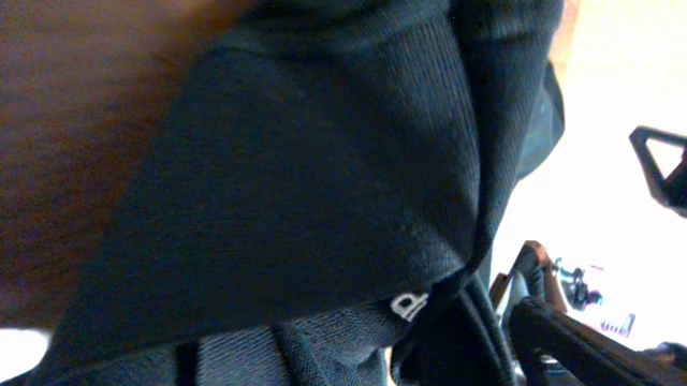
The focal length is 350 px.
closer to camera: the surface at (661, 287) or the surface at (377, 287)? surface at (377, 287)
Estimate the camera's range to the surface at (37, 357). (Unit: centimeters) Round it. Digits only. 7
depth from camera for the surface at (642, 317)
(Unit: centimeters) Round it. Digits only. 173
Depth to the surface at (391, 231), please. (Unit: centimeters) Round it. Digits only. 9
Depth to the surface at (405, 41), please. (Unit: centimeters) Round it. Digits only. 10
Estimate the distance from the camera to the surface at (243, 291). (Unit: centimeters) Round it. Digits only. 8
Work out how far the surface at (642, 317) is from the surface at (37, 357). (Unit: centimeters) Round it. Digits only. 235
